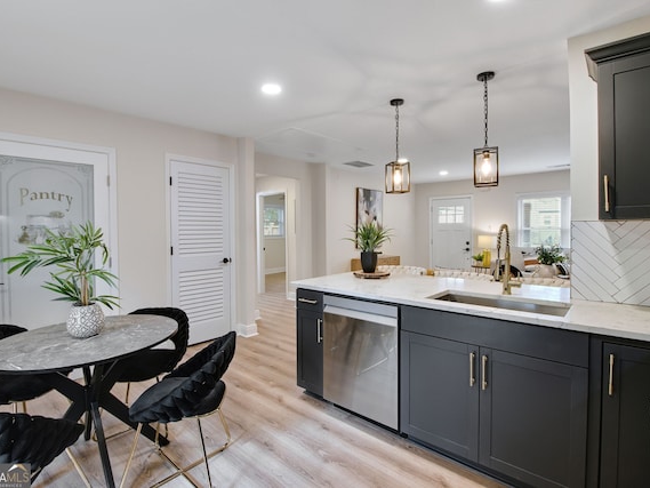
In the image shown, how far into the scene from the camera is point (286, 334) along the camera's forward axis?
4.54 metres

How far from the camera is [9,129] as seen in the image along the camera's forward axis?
2.82 meters

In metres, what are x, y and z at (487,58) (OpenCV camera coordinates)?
(1.13, -1.29, 2.42)

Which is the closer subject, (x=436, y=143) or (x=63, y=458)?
(x=63, y=458)

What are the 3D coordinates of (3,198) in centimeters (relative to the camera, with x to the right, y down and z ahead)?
(-263, -37, 282)

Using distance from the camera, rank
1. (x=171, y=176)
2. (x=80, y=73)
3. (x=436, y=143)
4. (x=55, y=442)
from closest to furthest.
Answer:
(x=55, y=442), (x=80, y=73), (x=171, y=176), (x=436, y=143)

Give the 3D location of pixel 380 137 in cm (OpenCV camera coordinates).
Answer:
(72, -137, 448)

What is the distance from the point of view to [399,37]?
83.9 inches

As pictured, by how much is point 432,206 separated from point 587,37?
22.4ft

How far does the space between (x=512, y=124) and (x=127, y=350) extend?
427 centimetres

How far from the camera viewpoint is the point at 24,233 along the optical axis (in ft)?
9.59

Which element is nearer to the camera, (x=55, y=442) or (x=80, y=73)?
(x=55, y=442)

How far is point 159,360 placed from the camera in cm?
229

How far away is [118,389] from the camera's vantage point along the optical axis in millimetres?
3043

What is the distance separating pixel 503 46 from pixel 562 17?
0.36 m

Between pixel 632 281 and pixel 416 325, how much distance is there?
124cm

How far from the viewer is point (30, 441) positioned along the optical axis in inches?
49.1

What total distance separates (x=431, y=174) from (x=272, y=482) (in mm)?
6648

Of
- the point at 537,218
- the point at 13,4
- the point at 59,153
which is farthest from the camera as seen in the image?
the point at 537,218

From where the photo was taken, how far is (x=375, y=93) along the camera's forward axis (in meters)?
3.01

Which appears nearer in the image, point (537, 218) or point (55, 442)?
point (55, 442)

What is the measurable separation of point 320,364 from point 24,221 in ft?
9.06

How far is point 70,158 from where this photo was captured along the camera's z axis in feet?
10.3
